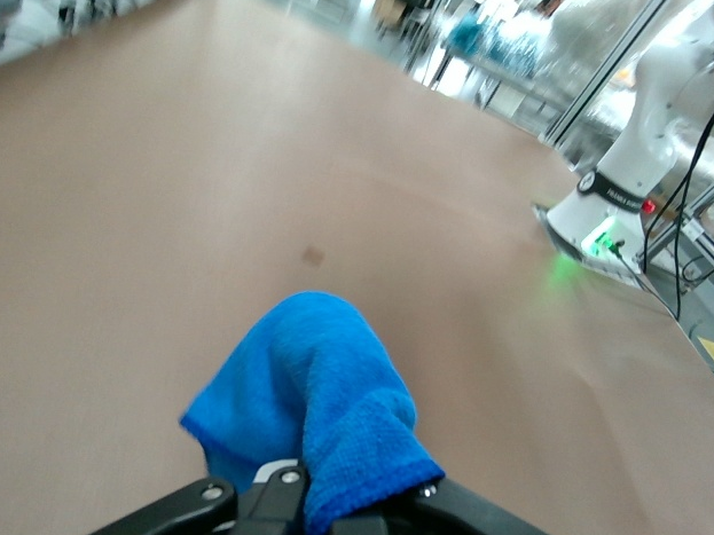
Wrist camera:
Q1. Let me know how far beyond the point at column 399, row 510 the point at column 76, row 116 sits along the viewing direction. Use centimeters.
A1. around 46.8 cm

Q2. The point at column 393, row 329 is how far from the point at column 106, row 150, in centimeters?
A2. around 41.3 cm

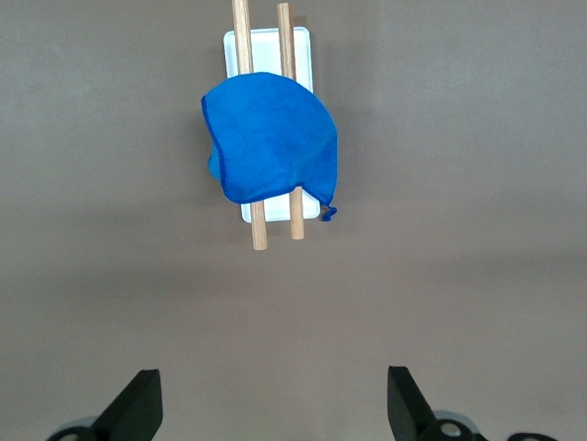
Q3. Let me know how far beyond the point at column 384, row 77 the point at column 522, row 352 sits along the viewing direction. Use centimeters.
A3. around 8.9 cm

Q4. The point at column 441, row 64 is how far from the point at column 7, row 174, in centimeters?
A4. around 58.2 cm

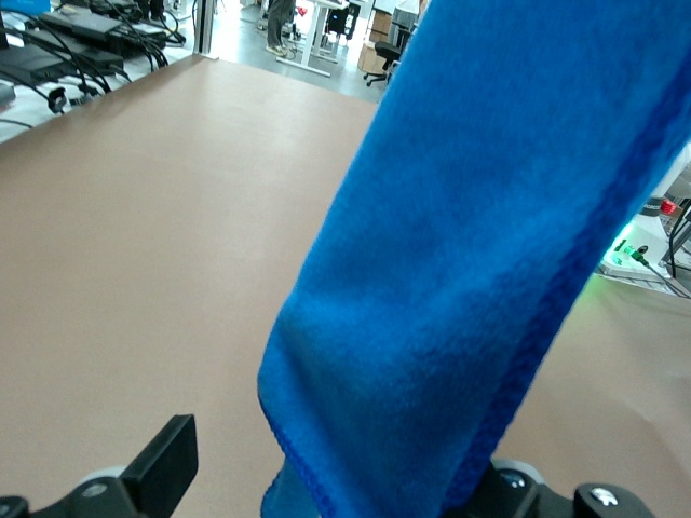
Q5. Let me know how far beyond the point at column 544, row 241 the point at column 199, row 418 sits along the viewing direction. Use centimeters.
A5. around 24.9 cm

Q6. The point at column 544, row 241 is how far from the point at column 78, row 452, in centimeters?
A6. around 33.4 cm

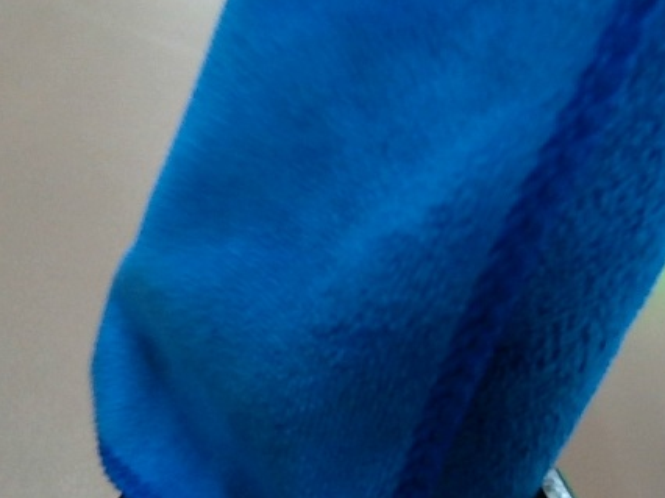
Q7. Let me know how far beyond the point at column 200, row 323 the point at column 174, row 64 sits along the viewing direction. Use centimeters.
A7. around 50.8 cm

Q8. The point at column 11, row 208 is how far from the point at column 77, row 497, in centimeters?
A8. around 21.5 cm

